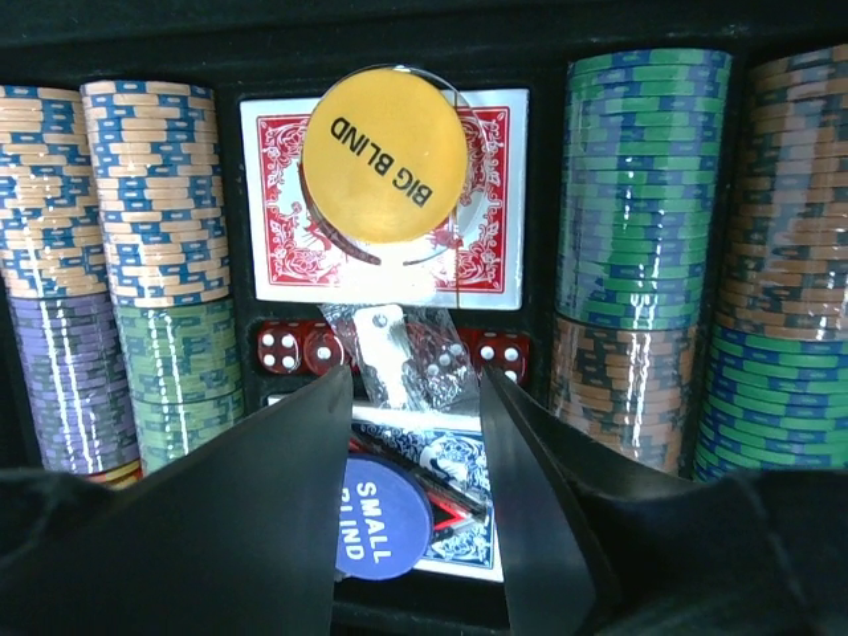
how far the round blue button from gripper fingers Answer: 5.5 cm
